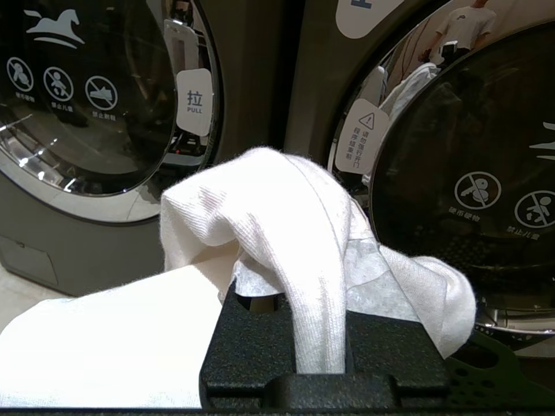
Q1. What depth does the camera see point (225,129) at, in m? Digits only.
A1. 0.562

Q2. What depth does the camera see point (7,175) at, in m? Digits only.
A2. 0.710

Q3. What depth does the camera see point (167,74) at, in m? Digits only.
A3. 0.533

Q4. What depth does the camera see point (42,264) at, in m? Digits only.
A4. 0.860

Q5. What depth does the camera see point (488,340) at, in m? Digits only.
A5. 0.553

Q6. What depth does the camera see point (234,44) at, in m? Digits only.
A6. 0.489

